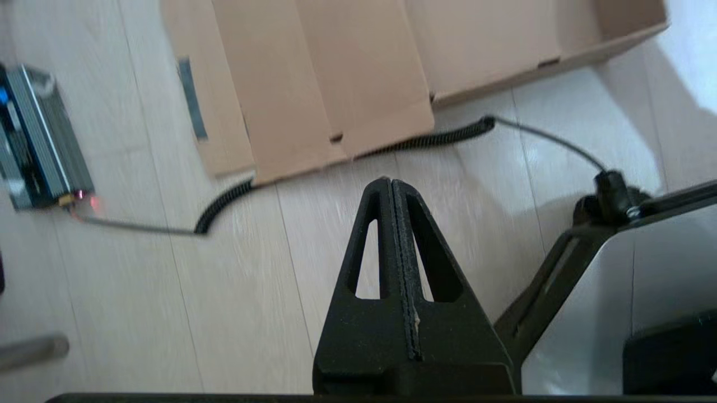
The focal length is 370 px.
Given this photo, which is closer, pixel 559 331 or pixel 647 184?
pixel 559 331

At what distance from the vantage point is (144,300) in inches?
26.74

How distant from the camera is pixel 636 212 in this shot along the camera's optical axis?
0.360 metres

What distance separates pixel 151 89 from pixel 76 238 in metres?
0.318

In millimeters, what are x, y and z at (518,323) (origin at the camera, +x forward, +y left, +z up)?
(394, -174, -127)

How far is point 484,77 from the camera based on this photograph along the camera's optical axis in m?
0.597

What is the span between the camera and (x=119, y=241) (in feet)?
2.227

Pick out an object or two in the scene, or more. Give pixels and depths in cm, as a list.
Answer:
- shoebox [482, 51]: 59.8 cm

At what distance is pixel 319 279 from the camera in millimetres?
645

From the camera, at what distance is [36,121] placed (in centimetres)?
62.3

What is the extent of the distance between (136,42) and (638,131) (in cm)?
87.9

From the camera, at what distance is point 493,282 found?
2.021 ft

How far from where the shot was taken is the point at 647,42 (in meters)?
0.583

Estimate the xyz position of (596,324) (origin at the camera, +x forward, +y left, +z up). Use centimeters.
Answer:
(35.8, -23.5, -11.8)

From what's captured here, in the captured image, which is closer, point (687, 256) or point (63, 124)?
point (687, 256)

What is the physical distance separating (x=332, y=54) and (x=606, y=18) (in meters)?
0.433

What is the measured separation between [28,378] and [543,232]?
1.000 meters
